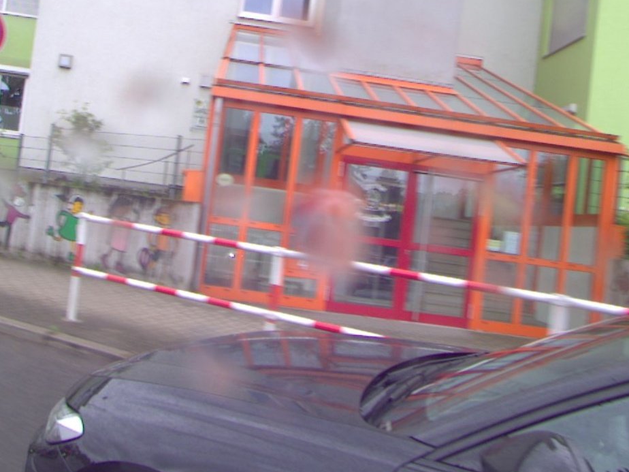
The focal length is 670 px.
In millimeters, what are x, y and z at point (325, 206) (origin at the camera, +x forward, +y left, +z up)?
(11808, -166, 502)

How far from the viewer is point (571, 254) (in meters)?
11.2

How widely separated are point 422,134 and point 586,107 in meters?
6.04

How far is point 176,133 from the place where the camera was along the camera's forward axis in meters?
15.6

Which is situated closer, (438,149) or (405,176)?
(438,149)

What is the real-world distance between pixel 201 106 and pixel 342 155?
6.95 meters

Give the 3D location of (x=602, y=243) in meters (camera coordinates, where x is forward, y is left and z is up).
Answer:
(10.23, -4.21, -0.09)

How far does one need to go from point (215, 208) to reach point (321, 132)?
3092mm

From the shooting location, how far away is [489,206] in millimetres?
9975

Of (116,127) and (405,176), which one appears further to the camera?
(116,127)

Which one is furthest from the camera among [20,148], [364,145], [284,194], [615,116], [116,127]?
[20,148]

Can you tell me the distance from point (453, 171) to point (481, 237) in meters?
1.00

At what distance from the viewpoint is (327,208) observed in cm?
965

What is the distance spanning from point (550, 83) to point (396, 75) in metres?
5.70

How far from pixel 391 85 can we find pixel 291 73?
1.74 meters

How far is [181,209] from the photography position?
365 inches

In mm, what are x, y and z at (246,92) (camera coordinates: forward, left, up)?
(9321, 963, 1949)

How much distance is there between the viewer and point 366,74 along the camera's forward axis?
11.8m

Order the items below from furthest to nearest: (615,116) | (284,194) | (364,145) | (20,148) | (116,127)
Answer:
(20,148)
(116,127)
(615,116)
(284,194)
(364,145)

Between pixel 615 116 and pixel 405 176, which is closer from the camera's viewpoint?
pixel 405 176

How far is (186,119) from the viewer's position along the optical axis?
15.6 m

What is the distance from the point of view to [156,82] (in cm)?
1549

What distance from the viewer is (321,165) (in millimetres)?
11765
